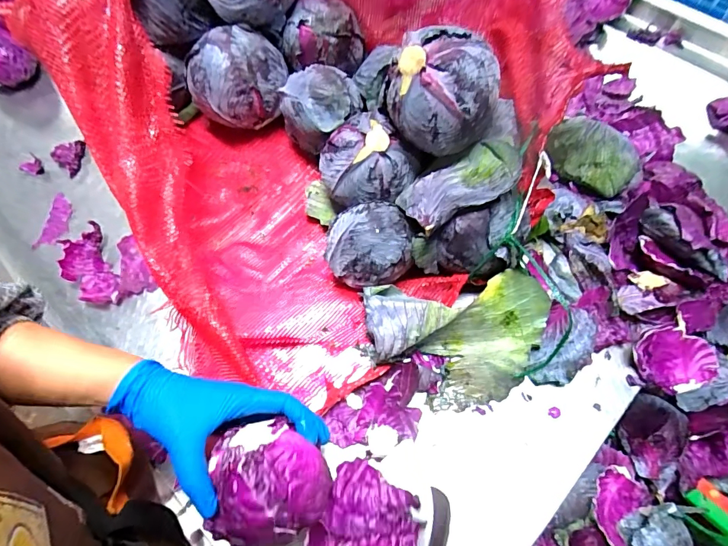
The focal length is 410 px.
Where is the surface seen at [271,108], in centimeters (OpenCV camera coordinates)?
(-14.6, -26.0, 64.9)

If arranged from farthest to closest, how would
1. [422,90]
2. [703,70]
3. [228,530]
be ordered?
1. [703,70]
2. [422,90]
3. [228,530]

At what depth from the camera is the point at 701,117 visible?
660 mm

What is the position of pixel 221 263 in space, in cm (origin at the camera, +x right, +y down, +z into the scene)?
(-20.7, -1.3, 59.8)

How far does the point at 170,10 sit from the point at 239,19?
10.0 cm

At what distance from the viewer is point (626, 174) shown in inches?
22.88

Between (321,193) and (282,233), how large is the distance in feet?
0.287

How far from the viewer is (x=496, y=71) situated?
47.1cm

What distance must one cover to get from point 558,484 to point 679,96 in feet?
2.119

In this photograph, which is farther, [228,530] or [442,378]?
[442,378]

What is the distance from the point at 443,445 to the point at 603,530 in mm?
275

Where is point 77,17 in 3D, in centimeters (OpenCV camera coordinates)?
(-35.1, -31.3, 50.5)

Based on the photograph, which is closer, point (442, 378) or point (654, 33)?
point (442, 378)

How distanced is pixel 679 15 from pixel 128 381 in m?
1.007

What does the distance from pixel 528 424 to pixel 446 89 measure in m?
0.402

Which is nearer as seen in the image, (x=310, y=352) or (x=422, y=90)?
(x=422, y=90)

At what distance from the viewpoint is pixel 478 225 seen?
0.478 meters

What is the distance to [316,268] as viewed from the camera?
0.588 metres

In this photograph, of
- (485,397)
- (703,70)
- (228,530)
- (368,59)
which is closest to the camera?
(228,530)

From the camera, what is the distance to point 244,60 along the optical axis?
1.941 feet

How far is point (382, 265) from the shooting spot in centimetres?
50.2

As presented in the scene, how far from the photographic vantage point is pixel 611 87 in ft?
2.241

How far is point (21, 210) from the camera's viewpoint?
660 millimetres
